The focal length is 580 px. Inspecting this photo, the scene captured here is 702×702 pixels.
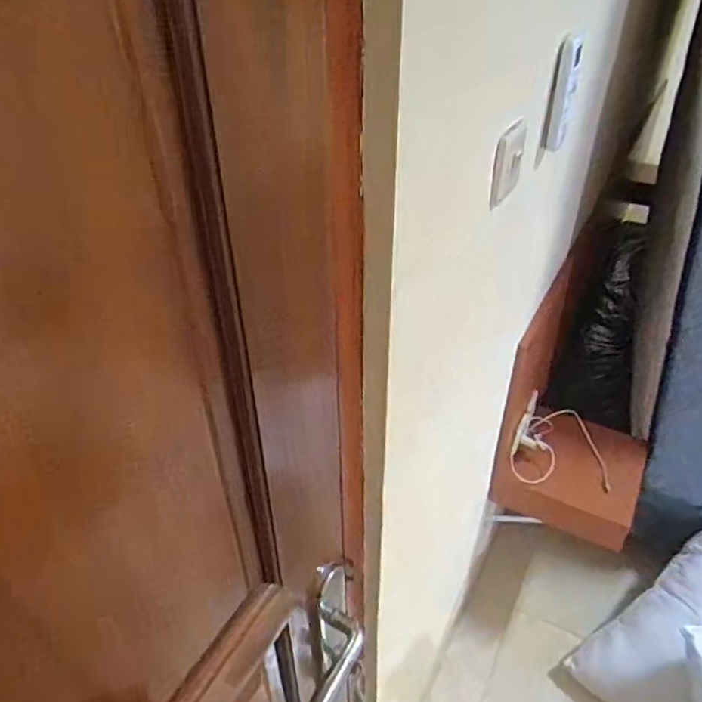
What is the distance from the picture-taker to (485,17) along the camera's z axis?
2.732 feet

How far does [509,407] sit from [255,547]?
37.46 inches

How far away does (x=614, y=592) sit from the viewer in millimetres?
1622

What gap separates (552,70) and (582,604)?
1.436m

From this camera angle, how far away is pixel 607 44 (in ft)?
3.456

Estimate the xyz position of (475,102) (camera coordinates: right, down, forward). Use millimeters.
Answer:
(182, -364, 856)

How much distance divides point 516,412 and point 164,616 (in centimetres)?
110.3

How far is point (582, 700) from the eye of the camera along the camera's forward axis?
148.3 centimetres

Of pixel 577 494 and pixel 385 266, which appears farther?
pixel 577 494

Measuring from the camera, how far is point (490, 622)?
1.654 metres

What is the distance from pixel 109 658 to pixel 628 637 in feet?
4.920

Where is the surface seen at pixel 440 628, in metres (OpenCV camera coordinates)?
(0.232, 0.721, 1.520)

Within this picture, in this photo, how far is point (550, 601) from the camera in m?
1.653

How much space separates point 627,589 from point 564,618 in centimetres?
19.0

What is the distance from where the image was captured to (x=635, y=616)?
149.1 cm

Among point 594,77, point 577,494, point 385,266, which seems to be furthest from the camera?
point 577,494

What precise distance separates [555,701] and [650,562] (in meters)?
0.447

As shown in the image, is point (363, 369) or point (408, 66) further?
point (408, 66)

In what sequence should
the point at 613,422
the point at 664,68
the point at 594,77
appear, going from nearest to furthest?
the point at 594,77 < the point at 613,422 < the point at 664,68

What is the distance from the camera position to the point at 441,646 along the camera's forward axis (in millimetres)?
1516

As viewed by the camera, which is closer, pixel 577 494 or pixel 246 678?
pixel 246 678

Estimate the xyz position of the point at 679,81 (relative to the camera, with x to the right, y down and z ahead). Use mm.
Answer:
(1265, -1036, 2252)

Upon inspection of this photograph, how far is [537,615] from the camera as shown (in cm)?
165.4
